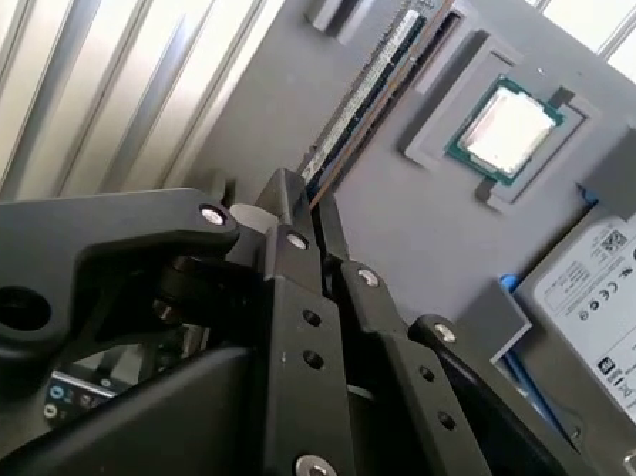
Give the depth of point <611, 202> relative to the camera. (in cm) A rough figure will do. 25 centimetres.
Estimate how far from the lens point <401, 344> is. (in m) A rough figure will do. 0.10 metres.
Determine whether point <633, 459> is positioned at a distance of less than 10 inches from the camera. Yep.
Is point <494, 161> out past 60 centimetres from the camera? Nope.
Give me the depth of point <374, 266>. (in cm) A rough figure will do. 28 centimetres.
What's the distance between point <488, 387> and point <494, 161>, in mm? 159 millimetres.
